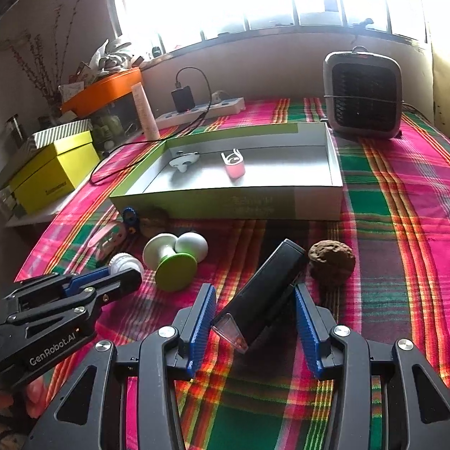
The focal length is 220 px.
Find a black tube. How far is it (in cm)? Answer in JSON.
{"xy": [267, 293], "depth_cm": 10.8}
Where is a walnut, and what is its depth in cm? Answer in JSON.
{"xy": [332, 261], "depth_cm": 12.8}
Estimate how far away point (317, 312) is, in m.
0.091
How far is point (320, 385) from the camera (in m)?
0.096
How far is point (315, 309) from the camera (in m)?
0.092
